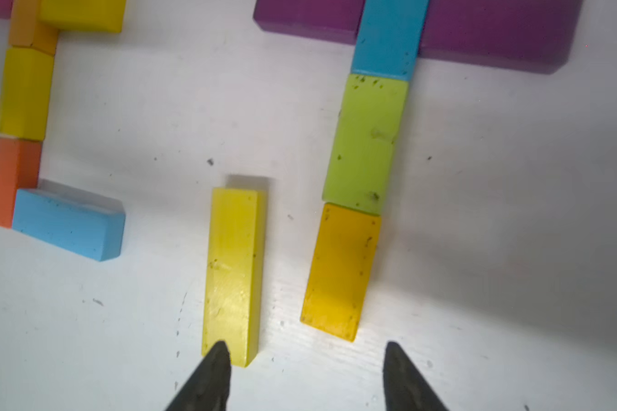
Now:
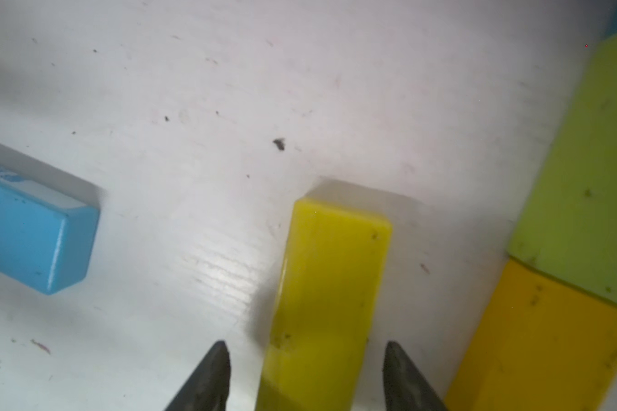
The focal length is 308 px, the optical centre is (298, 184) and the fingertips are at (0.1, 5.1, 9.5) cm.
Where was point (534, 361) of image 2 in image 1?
[331, 250]
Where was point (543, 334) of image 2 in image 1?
[333, 234]
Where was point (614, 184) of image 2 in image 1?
[350, 151]
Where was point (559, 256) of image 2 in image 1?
[332, 192]
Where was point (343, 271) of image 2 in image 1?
[238, 220]
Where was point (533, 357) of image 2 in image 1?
[330, 248]
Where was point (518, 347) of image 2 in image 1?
[322, 243]
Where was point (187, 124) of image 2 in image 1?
[165, 160]
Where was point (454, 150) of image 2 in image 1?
[294, 149]
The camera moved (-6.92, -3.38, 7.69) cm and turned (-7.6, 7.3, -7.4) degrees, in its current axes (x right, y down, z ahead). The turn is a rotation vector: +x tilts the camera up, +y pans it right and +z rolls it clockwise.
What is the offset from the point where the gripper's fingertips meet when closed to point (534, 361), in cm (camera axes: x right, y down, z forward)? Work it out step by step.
Same point in image 1: (331, 250)
Lens distortion: small
With the camera's turn undone = (331, 250) rotated by (7.6, -7.3, 7.4) degrees = (285, 209)
Parallax in x = 285 - 534 = -249 px
Pixels from centre = 285 - 298 = -13 px
Depth = (focal length · move right - pixels from centre · move ahead) / parallax = (308 · (-6.92) - (-13) · 7.69) / (-249) = (-2131.36 - (-99.97)) / (-249) = -2031.39 / (-249) = 8.2 cm
Right of the camera ≈ 6.3 cm
Down from the camera ≈ 4.4 cm
Offset = (right, down, depth) - fingertips = (6.3, 4.4, 8.2) - (0.1, 5.1, 9.5) = (6.2, -0.7, -1.3) cm
Is that point where the fingertips would close? no
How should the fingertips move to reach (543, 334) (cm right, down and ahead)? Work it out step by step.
Same point in image 1: (333, 234)
Lens distortion: small
With the camera's turn undone = (333, 234) rotated by (7.6, -7.3, 7.4) degrees = (289, 194)
Parallax in x = 289 - 543 = -254 px
Pixels from centre = 289 - 298 = -9 px
Depth = (focal length · move right - pixels from centre · move ahead) / parallax = (308 · (-6.92) - (-9) · 7.69) / (-254) = (-2131.36 - (-69.21)) / (-254) = -2062.15 / (-254) = 8.1 cm
Right of the camera ≈ 6.5 cm
Down from the camera ≈ 3.7 cm
Offset = (right, down, depth) - fingertips = (6.5, 3.7, 8.1) - (0.1, 5.1, 9.5) = (6.4, -1.4, -1.4) cm
Is that point where the fingertips would close? no
